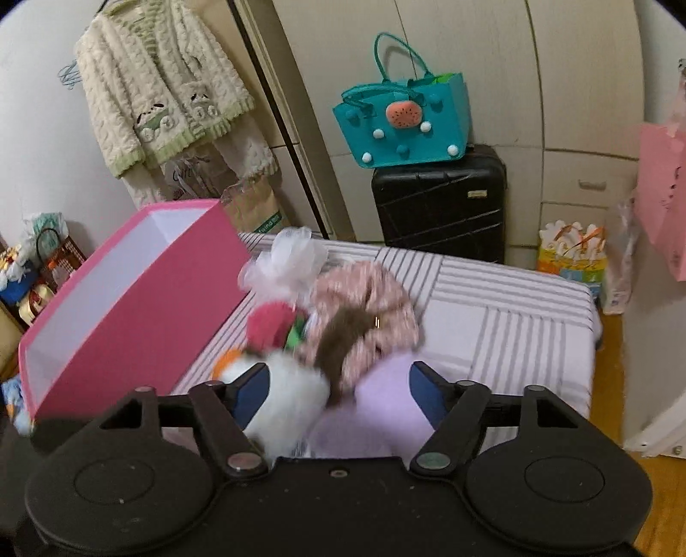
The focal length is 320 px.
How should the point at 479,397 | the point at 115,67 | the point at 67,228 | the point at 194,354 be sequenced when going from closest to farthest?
the point at 479,397 → the point at 194,354 → the point at 115,67 → the point at 67,228

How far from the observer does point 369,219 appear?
116.3cm

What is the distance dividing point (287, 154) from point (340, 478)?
1.344 metres

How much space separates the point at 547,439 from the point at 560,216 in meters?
1.094

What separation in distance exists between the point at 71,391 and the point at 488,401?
293 millimetres

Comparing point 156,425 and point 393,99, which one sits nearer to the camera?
point 156,425

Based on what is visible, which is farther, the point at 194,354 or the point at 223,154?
the point at 223,154

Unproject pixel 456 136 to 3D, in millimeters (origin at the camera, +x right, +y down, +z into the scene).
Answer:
(282, -380, 648)

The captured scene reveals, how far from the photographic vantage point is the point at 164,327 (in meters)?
0.270

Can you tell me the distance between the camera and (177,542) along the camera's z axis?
0.107 ft

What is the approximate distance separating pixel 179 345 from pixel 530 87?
96.8 centimetres

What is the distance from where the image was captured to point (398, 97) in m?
0.621

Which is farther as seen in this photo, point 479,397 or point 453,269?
point 453,269

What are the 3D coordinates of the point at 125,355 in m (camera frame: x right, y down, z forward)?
(-0.189, 0.053, 0.237)

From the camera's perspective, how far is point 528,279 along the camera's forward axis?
0.261 metres

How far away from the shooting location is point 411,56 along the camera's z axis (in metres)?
0.674

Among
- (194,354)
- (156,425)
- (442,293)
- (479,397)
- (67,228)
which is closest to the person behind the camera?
(156,425)

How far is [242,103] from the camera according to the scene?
0.933 meters

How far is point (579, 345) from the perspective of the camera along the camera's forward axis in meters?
0.200

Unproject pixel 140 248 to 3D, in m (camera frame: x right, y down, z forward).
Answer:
(-0.296, -0.073, 0.412)

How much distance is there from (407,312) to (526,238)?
978mm

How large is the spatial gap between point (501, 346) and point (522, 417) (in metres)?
0.176

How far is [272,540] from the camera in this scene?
1.46 inches
